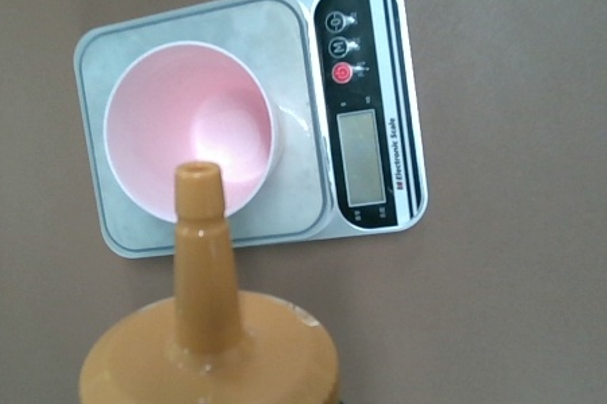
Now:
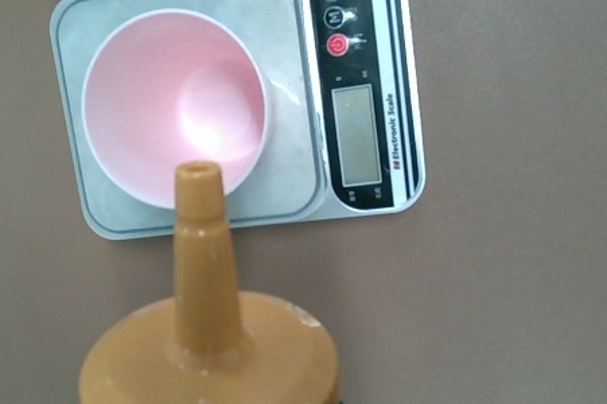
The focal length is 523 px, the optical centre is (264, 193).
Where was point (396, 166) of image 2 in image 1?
[399, 186]
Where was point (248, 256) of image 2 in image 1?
[258, 274]
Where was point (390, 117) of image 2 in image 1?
[393, 140]
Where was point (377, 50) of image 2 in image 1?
[379, 77]
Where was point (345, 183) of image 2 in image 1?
[350, 203]
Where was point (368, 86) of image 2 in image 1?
[371, 111]
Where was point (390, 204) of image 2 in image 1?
[395, 223]
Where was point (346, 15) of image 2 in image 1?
[350, 45]
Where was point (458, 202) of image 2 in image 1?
[460, 221]
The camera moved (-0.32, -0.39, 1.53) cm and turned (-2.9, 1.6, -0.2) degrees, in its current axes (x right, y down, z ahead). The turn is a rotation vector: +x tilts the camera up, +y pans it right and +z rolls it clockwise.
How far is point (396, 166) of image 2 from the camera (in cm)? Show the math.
In image 1: (399, 186)
Lens distortion: small
Corrected for the turn = (399, 186) rotated by (2.9, -1.6, 0.2) degrees = (384, 160)
Disparity in x = 384 - 396 = -12 px
Pixels from centre = 384 - 264 = 120 px
Depth = (focal length * move right - pixels from centre * move ahead) / disparity = (523 * (-0.32) - 120 * 1.53) / (-12) = (-167.36 - 183.6) / (-12) = -350.96 / (-12) = 29.2 cm
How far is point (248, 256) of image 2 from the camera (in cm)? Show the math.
In image 1: (258, 274)
Lens distortion: small
Corrected for the turn = (258, 274) rotated by (2.9, -1.6, 0.2) degrees = (243, 247)
Disparity in y = 247 - 256 = -9 px, too small to triangulate
Depth: about 33.2 cm
